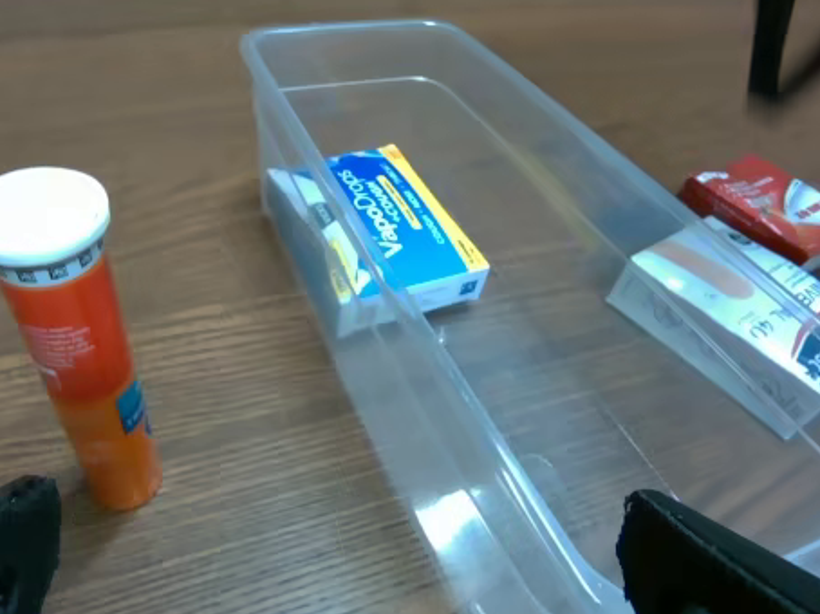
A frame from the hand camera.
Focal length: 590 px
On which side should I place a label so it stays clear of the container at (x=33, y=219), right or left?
Right.
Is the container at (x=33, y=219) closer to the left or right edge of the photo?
Left.
